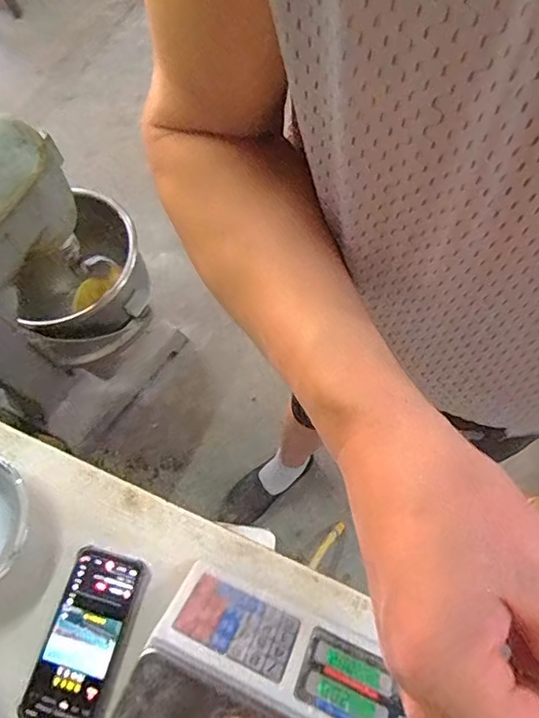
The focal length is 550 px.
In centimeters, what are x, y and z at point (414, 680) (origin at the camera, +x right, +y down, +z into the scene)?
(5.0, 10.9, 19.7)

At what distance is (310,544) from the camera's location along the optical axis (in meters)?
1.400

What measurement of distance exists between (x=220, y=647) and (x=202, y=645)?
17mm

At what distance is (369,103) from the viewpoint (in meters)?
0.209

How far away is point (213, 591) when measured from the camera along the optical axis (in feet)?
1.909

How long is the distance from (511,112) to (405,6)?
0.168 feet

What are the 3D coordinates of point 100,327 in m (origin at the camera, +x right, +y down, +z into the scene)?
(-0.383, -0.078, 1.251)

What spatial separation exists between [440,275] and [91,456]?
1316 millimetres

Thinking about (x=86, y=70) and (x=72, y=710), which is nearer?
(x=72, y=710)

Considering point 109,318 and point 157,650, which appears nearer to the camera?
point 157,650

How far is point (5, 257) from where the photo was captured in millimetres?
934

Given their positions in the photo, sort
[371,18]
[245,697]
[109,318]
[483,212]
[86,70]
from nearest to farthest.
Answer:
[371,18] → [483,212] → [245,697] → [109,318] → [86,70]

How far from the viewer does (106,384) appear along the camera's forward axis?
1445 mm

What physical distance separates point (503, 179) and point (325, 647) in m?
0.502

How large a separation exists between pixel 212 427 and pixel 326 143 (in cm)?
140.4

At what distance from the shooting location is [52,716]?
1.949 ft

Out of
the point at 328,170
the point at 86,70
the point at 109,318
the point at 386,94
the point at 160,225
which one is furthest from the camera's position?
the point at 86,70

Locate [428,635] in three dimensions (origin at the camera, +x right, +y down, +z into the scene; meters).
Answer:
(0.053, 0.091, 0.191)

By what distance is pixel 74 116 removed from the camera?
6.502 ft

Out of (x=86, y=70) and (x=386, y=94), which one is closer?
(x=386, y=94)

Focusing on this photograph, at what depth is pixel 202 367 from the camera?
64.16 inches

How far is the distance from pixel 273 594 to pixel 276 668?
3.09 inches

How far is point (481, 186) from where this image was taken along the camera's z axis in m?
0.213
